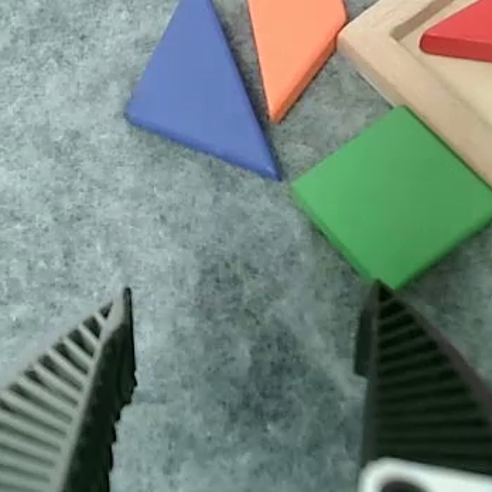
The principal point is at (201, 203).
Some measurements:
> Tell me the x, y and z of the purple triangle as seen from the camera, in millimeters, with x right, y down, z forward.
1, -33, 173
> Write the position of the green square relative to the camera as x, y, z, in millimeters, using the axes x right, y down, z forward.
48, -2, 153
